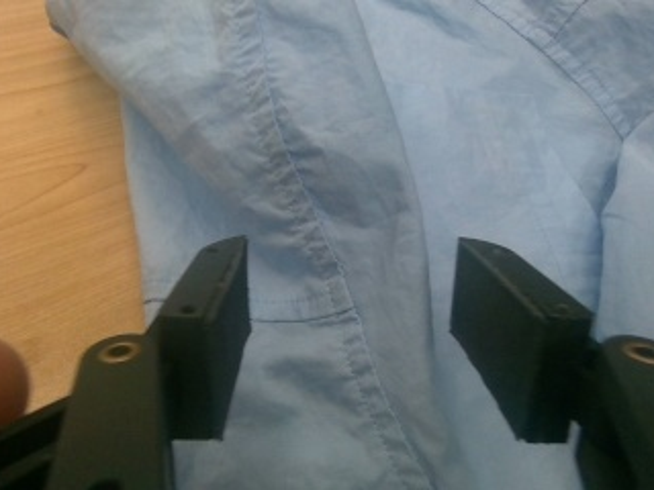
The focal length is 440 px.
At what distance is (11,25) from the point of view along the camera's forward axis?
19.0cm

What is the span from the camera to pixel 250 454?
9.1 centimetres

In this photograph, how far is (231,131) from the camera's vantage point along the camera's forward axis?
0.097 m

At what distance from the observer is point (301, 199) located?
97mm

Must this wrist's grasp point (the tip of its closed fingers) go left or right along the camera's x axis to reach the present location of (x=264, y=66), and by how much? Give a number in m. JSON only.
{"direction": "left", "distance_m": 0.020}

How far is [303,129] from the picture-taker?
92 mm

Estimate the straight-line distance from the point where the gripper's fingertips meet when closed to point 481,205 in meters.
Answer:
0.057

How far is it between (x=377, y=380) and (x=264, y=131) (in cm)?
5.9

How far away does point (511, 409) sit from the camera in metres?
0.075

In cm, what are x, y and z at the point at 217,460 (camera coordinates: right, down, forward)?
(-2.3, 4.4, 9.0)

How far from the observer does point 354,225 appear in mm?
98

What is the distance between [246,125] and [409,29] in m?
0.126

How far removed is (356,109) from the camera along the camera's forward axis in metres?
0.093

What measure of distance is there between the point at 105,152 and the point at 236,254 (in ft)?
0.322

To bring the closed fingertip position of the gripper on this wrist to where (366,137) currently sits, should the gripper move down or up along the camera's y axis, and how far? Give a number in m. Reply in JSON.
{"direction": "up", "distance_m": 0.030}

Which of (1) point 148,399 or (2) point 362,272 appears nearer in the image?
(1) point 148,399

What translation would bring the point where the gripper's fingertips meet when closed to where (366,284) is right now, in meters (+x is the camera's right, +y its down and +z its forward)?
(0.002, 0.002, -0.014)

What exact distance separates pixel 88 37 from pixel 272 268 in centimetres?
8.0

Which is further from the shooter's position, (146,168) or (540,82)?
(540,82)

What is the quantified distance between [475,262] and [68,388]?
10.6cm

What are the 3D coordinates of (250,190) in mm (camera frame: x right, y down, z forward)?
(-17, -12, 98)

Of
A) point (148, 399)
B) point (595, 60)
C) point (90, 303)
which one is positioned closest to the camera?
point (148, 399)

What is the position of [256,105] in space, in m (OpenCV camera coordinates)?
(-0.015, -0.030, 0.094)

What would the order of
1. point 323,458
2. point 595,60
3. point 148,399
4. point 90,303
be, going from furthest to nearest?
point 595,60
point 90,303
point 323,458
point 148,399

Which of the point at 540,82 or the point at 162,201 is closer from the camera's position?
the point at 162,201

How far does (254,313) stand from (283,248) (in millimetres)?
18

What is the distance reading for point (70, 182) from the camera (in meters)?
0.148
